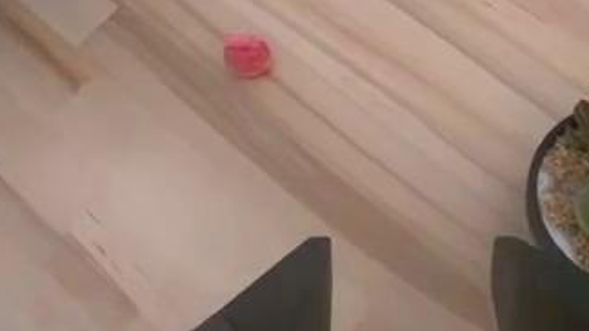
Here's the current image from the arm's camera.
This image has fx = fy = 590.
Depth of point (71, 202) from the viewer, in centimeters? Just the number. 39.1
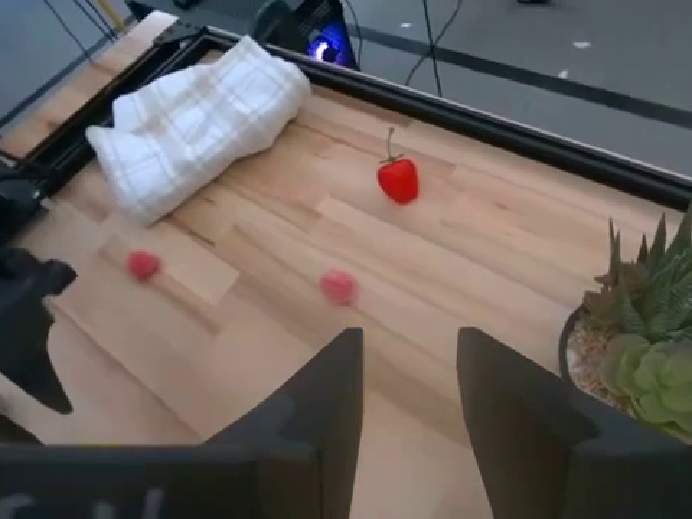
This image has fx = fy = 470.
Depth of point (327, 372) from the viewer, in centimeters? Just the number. 7.9
